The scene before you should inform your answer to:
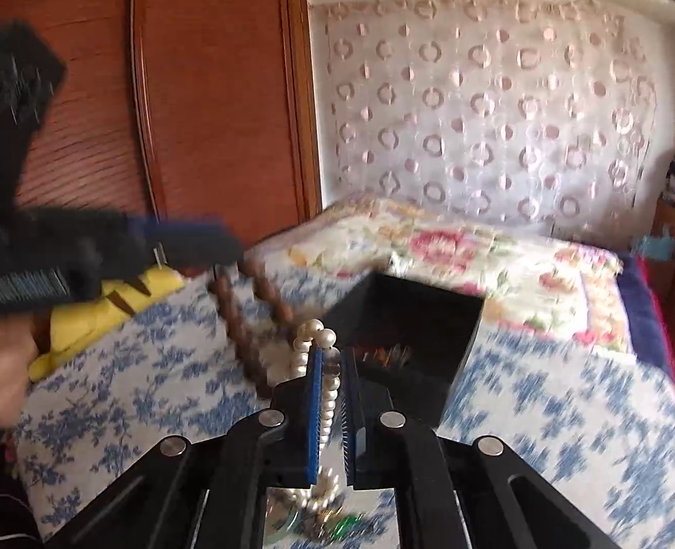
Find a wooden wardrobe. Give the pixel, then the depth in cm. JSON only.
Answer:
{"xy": [152, 87], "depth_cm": 69.2}

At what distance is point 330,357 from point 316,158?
2.388 m

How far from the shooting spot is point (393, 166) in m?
2.100

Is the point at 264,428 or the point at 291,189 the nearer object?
the point at 264,428

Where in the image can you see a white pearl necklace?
(314, 339)

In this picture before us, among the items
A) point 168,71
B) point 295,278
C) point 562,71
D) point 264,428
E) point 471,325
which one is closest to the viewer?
point 264,428

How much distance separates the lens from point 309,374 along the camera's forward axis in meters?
0.099

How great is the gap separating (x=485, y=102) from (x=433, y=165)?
0.566 m

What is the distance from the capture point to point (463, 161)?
6.010ft

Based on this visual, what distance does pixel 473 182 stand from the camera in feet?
6.088

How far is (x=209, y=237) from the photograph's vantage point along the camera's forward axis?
12.5 cm

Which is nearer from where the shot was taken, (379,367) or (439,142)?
(379,367)

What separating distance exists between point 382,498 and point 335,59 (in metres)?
2.415

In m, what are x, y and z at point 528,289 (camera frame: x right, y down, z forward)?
(0.601, 0.046, 0.861)

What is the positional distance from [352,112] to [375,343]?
212.4 cm

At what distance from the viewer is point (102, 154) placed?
0.650 m

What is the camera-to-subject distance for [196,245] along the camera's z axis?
0.121 m

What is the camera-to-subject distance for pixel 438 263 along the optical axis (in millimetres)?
1047

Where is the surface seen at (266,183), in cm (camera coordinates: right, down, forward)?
(-29.0, -37.3, 123.2)
